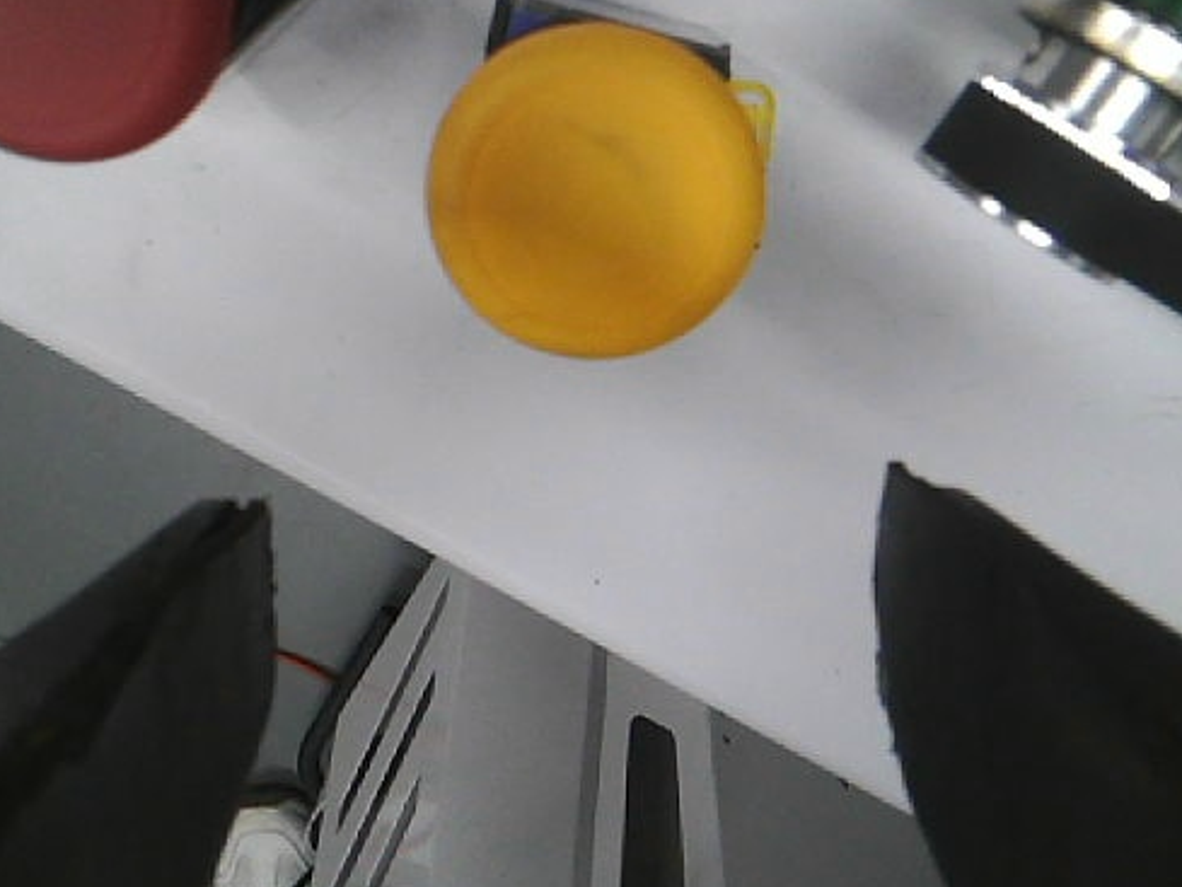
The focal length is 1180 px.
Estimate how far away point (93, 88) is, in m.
0.126
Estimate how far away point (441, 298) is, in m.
0.213
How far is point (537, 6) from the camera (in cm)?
17.8
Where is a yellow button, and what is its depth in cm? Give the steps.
Pixel: (598, 187)
Edge pixels: (595, 22), (595, 356)
Size in pixels = 356 − 22 = 334 px
Actual size ≈ 3.7 cm
Distance = focal length × actual size ÷ size in pixels = 1180 × 3.7 ÷ 334 = 13.1 cm
